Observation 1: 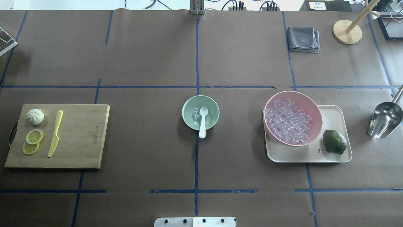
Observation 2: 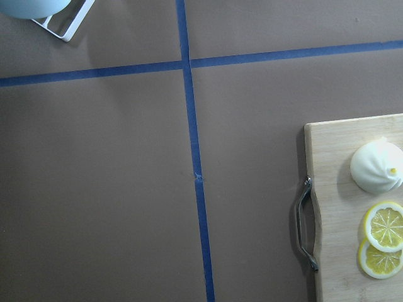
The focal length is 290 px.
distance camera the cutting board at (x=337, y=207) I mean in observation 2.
13.6 in
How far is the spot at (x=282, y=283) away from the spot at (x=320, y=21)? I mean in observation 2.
12.7 in
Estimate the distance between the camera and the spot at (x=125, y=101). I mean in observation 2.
13.5 in
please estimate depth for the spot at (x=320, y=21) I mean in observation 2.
13.6 in
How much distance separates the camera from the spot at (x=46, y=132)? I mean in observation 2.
13.5 in
